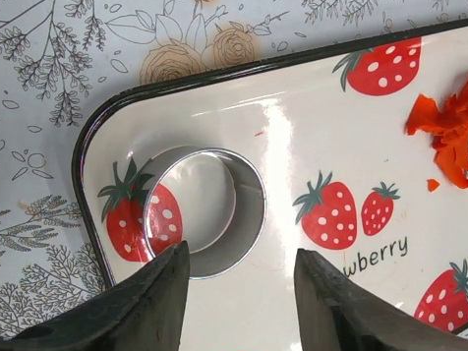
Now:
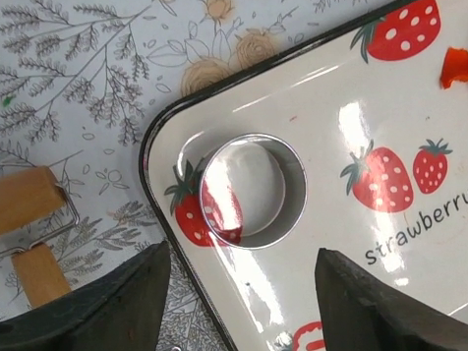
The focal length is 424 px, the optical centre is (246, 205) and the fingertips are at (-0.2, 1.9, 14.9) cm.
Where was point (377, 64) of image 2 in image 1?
[353, 95]
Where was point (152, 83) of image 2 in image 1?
[107, 56]
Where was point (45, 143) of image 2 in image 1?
out of view
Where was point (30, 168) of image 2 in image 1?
out of view
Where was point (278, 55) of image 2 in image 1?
[260, 61]
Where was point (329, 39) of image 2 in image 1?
[316, 58]
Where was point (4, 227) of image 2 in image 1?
out of view
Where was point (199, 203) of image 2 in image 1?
[136, 211]
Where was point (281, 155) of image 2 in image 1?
[238, 173]
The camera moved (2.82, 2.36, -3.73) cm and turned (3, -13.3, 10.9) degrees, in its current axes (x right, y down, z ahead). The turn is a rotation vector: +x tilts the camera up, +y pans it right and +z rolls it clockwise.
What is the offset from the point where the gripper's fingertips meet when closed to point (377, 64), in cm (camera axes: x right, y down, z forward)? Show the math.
Match in image 1: (353, 95)
Lens distortion: small
Corrected for the turn = (353, 95) rotated by (-3, 13.3, -10.9) degrees = (440, 81)
Parallax in x = 440 - 377 = 63 px
Pixels from centre = 440 - 246 = 194 px
Depth = (focal length * move right - pixels from centre * move ahead) / parallax = (424 * 2.82 - 194 * (-3.73)) / 63 = (1195.68 - (-723.62)) / 63 = 1919.3 / 63 = 30.5 cm
Right of the camera = (x - centre x) * depth / focal length = (377 - 246) * 30.5 / 424 = 9.4 cm
Down from the camera = (y - centre y) * depth / focal length = (64 - 205) * 30.5 / 424 = -10.1 cm
From the fingertips = (right, down, depth) - fingertips = (9.4, -10.1, 30.5) - (-0.2, 1.9, 14.9) = (9.6, -12.0, 15.6) cm
Is that point where the fingertips would close? no
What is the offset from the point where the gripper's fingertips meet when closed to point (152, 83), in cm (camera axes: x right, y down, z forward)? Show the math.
Match in image 1: (107, 56)
Lens distortion: small
Corrected for the turn = (107, 56) rotated by (-3, 13.3, -10.9) degrees = (189, 105)
Parallax in x = 189 - 152 = 37 px
Pixels from centre = 189 - 246 = -57 px
Depth = (focal length * move right - pixels from centre * move ahead) / parallax = (424 * 2.82 - (-57) * (-3.73)) / 37 = (1195.68 - 212.61) / 37 = 983.07 / 37 = 26.6 cm
Right of the camera = (x - centre x) * depth / focal length = (152 - 246) * 26.6 / 424 = -5.9 cm
Down from the camera = (y - centre y) * depth / focal length = (83 - 205) * 26.6 / 424 = -7.7 cm
From the fingertips = (right, down, depth) - fingertips = (-5.9, -7.7, 26.6) - (-0.2, 1.9, 14.9) = (-5.7, -9.6, 11.7) cm
Is that point where the fingertips would close? no
